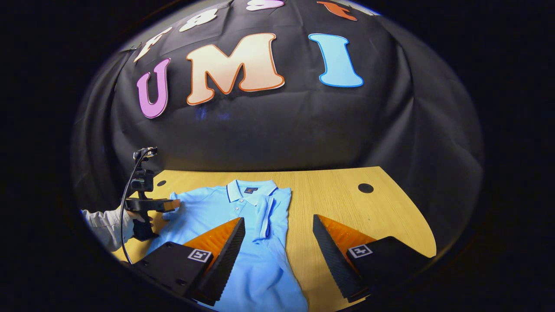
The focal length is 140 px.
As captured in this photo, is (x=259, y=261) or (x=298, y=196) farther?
(x=298, y=196)

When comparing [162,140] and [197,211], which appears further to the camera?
[162,140]

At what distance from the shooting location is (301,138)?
46.7cm

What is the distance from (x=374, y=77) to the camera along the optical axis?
1.096ft

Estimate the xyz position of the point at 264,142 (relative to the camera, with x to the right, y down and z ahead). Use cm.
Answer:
(-4.7, -6.7, 48.0)

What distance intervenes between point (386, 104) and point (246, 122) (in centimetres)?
56.3

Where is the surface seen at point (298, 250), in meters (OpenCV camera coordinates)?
(0.042, 0.211, 0.224)

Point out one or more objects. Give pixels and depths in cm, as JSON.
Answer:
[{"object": "shirt", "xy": [217, 208], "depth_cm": 35.0}]

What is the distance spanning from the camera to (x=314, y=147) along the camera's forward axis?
48.4 centimetres

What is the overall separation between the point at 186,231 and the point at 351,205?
17.75 inches

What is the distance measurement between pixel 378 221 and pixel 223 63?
2.318 feet

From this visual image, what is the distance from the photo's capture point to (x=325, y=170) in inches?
19.73

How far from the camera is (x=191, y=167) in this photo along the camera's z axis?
546 mm

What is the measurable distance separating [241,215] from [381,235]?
358 millimetres

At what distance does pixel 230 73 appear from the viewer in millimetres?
355

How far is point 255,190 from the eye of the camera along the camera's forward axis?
43.2 cm

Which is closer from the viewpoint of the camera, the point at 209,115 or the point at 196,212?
the point at 196,212

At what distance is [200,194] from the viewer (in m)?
0.41
